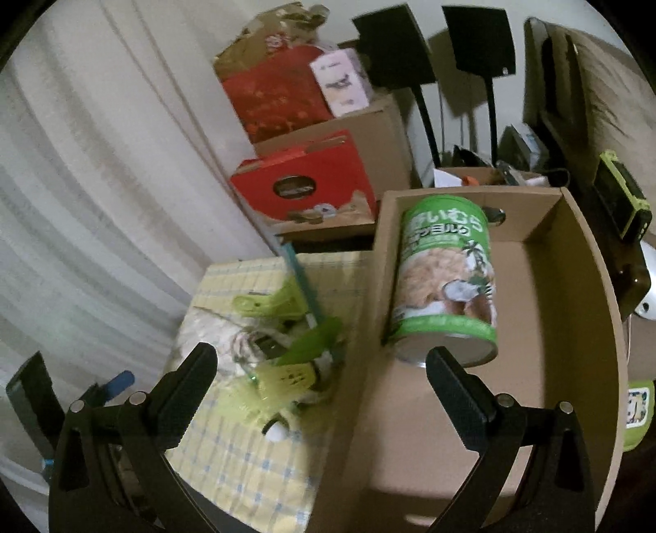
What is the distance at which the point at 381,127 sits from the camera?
0.493m

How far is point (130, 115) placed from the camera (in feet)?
0.990

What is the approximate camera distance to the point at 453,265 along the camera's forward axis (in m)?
0.179

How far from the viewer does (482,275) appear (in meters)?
0.174

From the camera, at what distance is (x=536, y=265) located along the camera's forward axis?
0.756 feet

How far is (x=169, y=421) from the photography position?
62mm

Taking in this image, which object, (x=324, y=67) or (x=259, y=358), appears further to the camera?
(x=324, y=67)

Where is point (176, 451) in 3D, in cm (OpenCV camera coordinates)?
(-22.2, 27.6, 26.9)

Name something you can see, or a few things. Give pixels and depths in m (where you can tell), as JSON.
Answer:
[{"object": "cardboard box", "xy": [582, 263]}, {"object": "green can", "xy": [447, 279], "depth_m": 0.175}]

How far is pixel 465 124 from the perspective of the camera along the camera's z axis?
703 mm

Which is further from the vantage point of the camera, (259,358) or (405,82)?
(405,82)

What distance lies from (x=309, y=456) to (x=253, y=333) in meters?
0.162

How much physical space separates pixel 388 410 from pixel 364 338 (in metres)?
0.099

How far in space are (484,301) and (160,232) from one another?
1.654 ft

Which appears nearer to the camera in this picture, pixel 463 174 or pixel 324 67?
pixel 324 67

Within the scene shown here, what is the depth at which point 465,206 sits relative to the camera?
0.211 metres

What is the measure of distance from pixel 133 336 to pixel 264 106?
0.653 m

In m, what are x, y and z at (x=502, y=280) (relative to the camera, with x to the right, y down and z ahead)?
(0.214, 0.010, 0.244)
